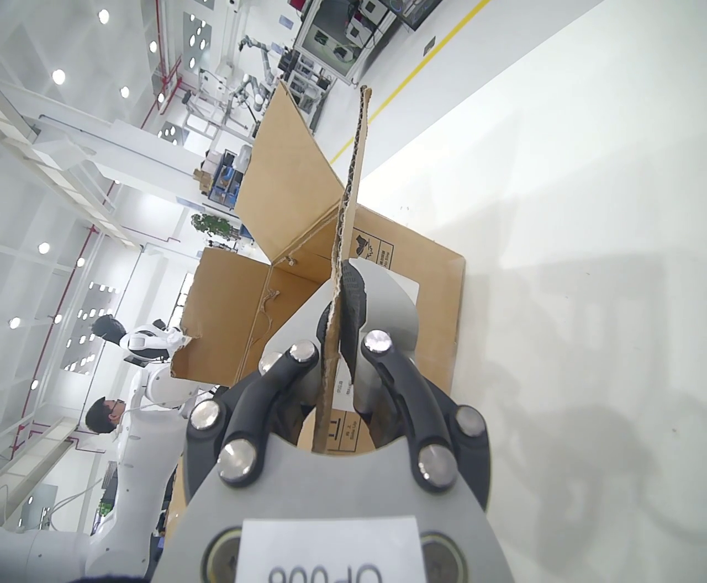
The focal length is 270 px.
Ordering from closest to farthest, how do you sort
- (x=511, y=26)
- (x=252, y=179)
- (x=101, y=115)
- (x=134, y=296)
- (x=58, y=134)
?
(x=252, y=179)
(x=511, y=26)
(x=58, y=134)
(x=101, y=115)
(x=134, y=296)

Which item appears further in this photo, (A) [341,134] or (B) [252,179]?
(A) [341,134]

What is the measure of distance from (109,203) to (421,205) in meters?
8.356

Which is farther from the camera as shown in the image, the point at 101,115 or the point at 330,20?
the point at 101,115

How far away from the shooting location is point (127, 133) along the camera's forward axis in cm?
494.7

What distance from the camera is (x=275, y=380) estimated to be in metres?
0.076

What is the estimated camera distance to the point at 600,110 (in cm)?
20.7

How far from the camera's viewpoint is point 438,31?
1783 millimetres

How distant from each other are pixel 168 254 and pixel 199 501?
26.298 feet

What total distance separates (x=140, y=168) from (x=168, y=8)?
3.393m

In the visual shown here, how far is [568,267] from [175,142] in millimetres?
7311

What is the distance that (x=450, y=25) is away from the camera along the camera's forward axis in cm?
166.8

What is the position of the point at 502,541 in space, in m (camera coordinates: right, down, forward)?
(0.123, 0.200, 0.185)

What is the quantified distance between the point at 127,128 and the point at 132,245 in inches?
110.64

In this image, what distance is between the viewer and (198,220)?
615.5cm

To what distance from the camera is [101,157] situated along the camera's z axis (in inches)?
187.97

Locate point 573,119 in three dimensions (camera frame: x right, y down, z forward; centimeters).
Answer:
(21.7, -15.4, 22.9)

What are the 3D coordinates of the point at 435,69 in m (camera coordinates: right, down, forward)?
(0.613, -1.409, 1.673)

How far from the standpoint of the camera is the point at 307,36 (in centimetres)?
286.0

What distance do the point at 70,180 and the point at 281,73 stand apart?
14.824 ft

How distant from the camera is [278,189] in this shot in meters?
0.324

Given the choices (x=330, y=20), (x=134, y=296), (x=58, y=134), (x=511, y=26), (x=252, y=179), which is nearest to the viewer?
(x=252, y=179)

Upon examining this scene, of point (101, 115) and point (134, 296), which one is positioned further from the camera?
point (134, 296)
